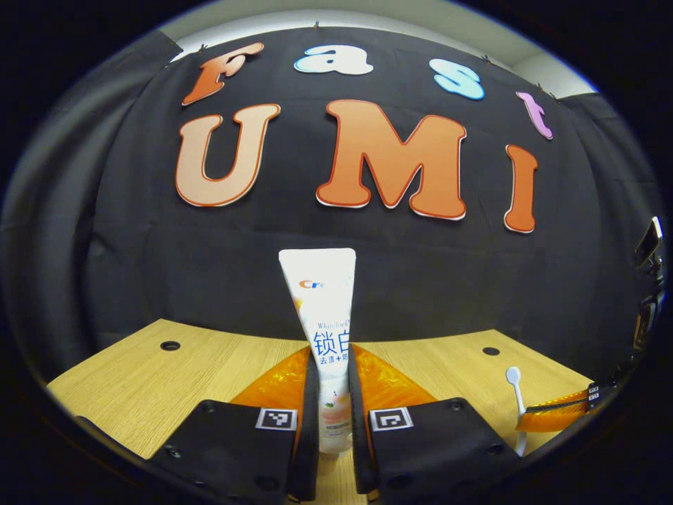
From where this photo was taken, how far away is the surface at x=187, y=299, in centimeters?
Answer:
around 55.0 centimeters
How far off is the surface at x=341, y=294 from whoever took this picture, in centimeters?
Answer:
around 10.8 centimeters
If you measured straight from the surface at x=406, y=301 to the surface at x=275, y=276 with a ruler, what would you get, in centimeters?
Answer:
around 35.9 centimeters
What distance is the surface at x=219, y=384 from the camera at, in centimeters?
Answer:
around 35.1 centimeters
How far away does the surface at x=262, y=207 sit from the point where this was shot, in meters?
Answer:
around 0.530 meters
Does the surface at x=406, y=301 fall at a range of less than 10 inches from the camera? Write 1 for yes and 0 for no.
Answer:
0
